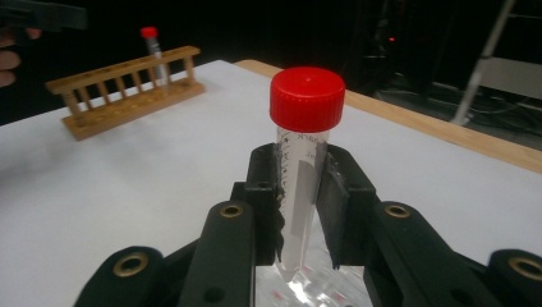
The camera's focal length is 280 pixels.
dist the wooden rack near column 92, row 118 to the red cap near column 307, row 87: 49cm.
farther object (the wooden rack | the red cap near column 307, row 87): The wooden rack.
